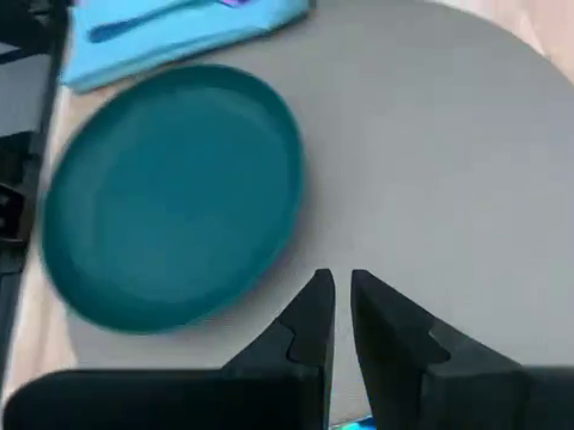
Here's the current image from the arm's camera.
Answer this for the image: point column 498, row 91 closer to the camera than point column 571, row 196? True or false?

false

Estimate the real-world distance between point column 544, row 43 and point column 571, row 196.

116mm

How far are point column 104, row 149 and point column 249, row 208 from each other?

137mm

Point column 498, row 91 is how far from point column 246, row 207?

189mm

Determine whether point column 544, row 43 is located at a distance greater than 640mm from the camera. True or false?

false

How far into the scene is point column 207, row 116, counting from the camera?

303mm

